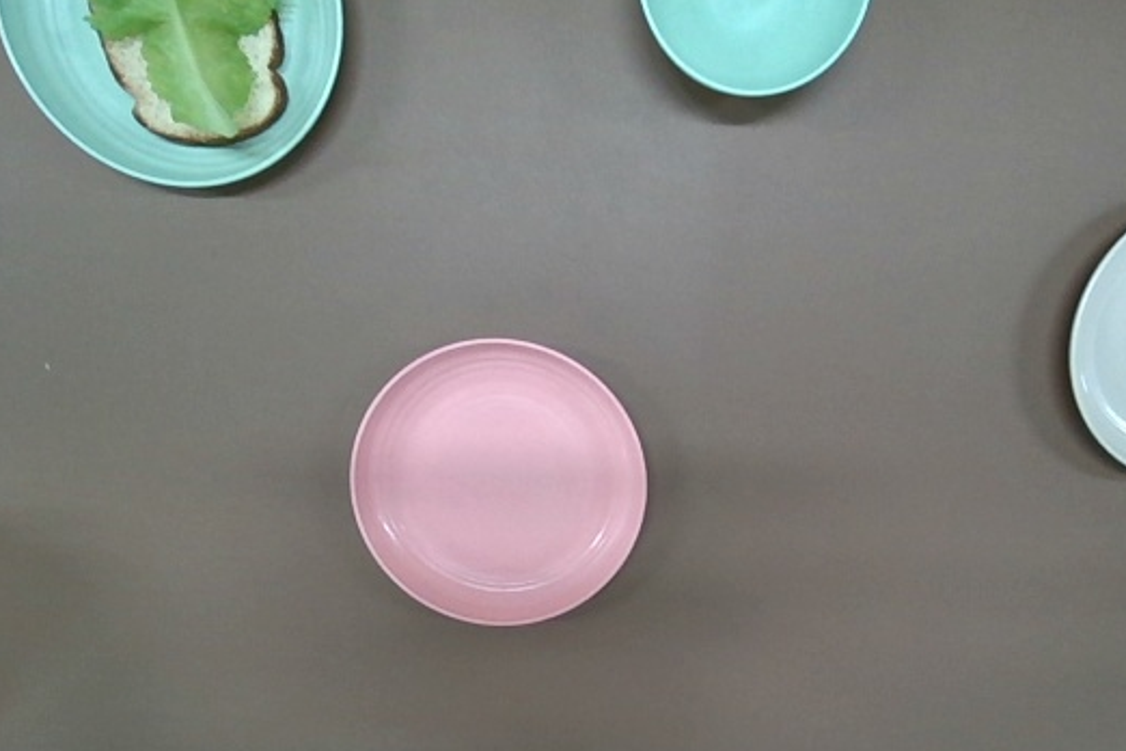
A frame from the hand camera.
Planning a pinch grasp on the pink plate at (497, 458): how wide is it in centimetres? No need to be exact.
Maybe 20 cm.
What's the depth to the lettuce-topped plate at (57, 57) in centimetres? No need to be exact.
Estimated at 50 cm.
